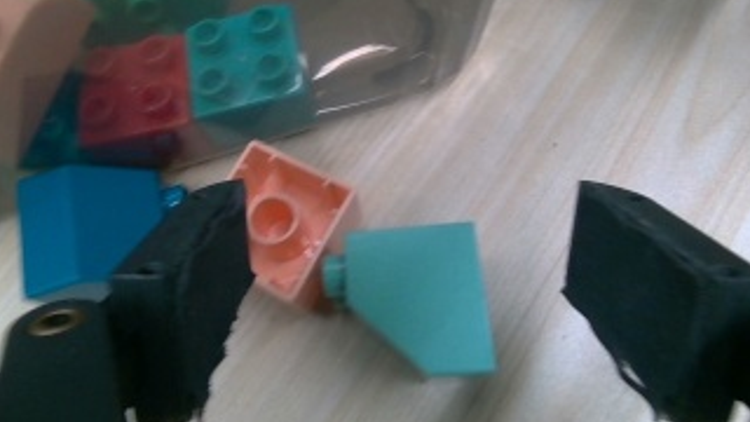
Prompt: what is distance of the teal block at pixel [404, 277] to the camera
Measure in centimeters. Format: JSON
Response: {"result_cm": 10.9}

Prompt: Tell me if the teal block at pixel [404, 277] is wider than 1 cm. Format: JSON
Response: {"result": true}

